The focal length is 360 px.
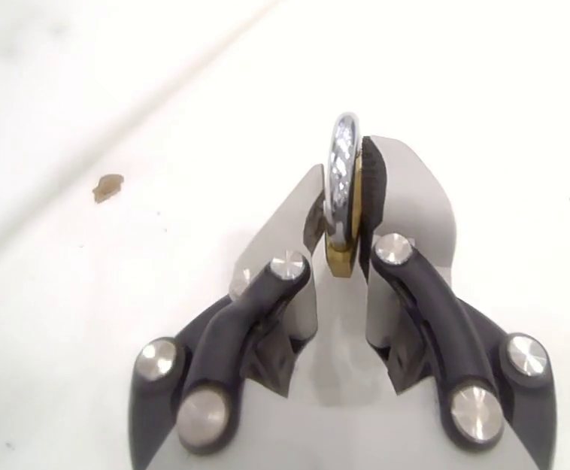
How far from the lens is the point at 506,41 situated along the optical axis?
0.562 feet

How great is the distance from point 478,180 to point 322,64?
10.1cm

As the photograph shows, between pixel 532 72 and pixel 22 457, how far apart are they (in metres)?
0.28

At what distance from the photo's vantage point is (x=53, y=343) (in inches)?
6.36

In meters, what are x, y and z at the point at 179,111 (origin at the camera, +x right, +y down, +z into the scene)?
(-0.053, -0.062, 0.185)

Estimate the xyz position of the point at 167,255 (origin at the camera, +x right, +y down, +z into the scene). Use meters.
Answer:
(-0.048, 0.007, 0.165)

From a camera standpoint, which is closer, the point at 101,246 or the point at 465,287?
the point at 465,287

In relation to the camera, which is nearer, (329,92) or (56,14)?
(329,92)

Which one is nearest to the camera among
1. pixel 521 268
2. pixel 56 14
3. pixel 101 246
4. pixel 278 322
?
pixel 278 322

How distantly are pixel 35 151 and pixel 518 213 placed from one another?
23.0 cm

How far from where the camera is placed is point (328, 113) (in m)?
0.17

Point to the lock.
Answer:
(342, 196)

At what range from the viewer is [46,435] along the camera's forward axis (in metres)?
0.15

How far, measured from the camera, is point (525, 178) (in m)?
0.15

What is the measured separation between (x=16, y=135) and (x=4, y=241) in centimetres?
5.5

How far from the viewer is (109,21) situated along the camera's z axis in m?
0.21

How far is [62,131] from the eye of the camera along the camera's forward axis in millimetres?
189

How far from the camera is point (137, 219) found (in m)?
0.17
